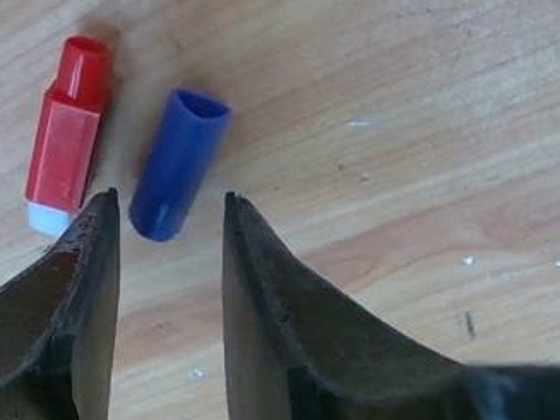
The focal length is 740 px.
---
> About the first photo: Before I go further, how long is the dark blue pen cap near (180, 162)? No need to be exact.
3 cm
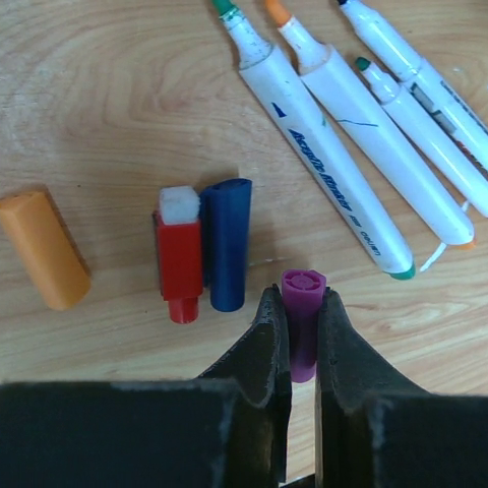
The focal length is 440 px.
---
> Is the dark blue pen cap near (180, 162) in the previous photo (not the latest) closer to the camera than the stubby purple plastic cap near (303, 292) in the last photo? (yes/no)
no
